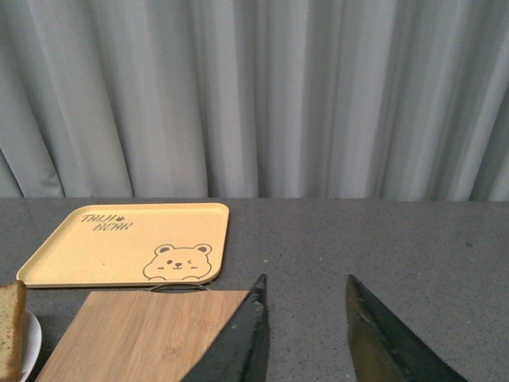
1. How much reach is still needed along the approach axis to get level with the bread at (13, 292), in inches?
about 8.7 in
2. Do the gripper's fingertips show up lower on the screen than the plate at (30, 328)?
no
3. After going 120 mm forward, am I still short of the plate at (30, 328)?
yes
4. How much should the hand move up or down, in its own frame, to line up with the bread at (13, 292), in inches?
8.7 in down
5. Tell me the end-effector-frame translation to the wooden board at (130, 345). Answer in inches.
6.9 in to the left; 10.7 in down; 7.3 in forward
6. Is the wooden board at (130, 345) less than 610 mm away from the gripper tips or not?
yes
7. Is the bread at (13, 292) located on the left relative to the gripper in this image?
yes
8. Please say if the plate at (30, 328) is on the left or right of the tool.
left
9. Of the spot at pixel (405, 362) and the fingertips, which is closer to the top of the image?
the fingertips
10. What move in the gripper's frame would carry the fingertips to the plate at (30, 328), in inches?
11.8 in to the left; 10.2 in down; 7.9 in forward
